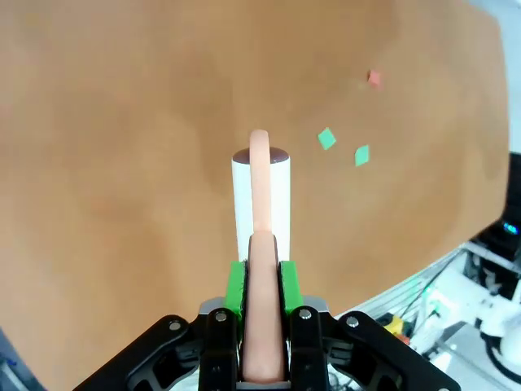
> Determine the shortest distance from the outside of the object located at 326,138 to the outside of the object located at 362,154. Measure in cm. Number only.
4.2
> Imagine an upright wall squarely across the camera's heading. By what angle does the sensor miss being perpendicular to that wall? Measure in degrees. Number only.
26
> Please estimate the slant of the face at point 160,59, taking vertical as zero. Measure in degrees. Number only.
90
